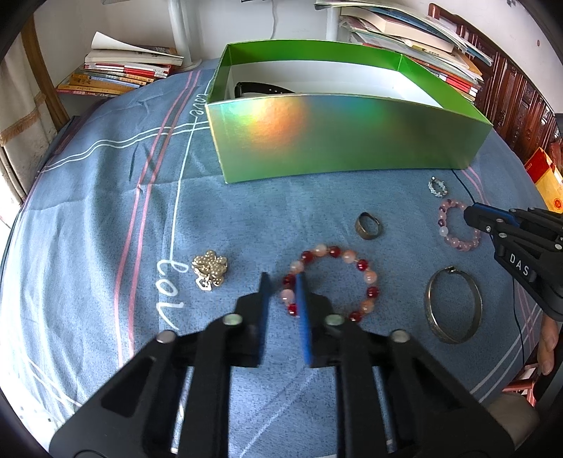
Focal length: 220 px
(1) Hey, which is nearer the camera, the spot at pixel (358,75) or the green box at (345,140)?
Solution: Of the spot at pixel (358,75) and the green box at (345,140), the lower depth value goes to the green box at (345,140).
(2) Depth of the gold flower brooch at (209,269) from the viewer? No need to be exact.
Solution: In camera coordinates, the gold flower brooch at (209,269) has a depth of 0.12 meters.
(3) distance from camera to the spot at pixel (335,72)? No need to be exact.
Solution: The spot at pixel (335,72) lies at roughly 0.27 meters from the camera.
